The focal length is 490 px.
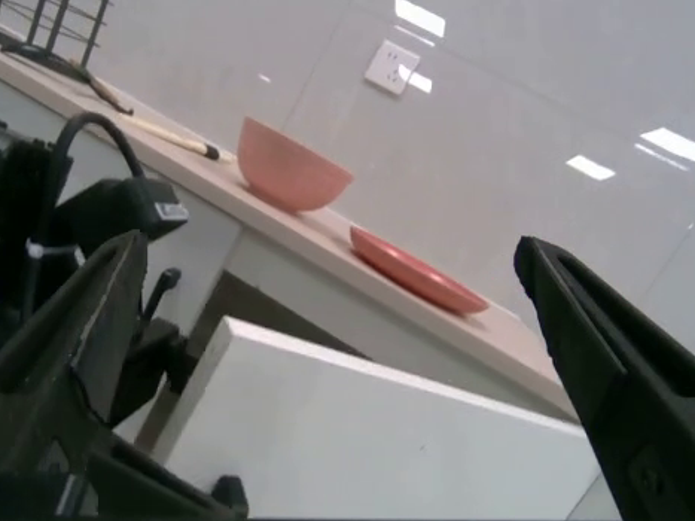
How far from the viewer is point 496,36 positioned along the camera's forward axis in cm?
97.9

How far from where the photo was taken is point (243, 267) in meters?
0.469

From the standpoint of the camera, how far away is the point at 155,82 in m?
1.068

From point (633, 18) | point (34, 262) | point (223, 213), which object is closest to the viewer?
point (34, 262)

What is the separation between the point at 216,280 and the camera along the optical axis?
473 mm

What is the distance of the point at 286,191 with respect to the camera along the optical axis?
524 millimetres

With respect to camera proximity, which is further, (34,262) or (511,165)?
(511,165)

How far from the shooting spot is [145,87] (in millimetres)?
1071

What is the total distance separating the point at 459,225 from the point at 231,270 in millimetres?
642

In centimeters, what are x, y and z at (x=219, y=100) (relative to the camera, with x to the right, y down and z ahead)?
(-28.5, -35.4, 105.3)

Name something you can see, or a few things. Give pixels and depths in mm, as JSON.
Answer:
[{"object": "bowl", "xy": [293, 162], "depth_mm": 507}]

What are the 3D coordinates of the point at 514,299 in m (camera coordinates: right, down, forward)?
(0.327, 0.078, 1.011)

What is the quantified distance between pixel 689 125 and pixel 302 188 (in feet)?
2.674

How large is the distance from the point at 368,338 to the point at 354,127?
664 millimetres

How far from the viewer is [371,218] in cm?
103.1

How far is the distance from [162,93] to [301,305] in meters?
0.825

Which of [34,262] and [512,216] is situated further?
[512,216]

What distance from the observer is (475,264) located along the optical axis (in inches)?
39.95
